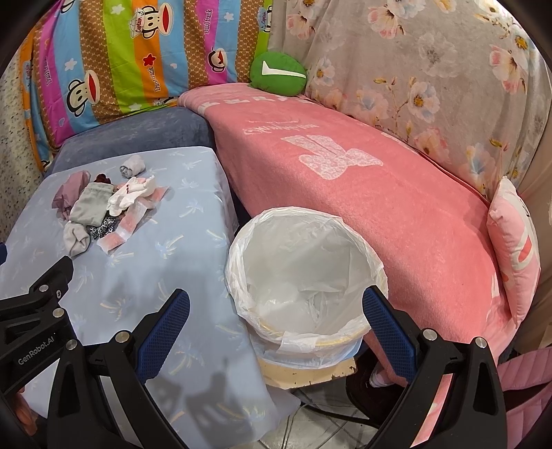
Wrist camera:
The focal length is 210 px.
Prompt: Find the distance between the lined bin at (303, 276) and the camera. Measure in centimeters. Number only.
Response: 48.9

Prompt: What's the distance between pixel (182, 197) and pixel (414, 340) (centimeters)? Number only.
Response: 42.3

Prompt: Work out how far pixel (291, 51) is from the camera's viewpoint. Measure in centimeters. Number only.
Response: 96.1

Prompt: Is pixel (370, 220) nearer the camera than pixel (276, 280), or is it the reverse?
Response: pixel (370, 220)

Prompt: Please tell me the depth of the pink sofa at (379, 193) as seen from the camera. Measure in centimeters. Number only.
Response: 43.8

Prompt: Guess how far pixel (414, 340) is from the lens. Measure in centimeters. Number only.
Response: 6.3

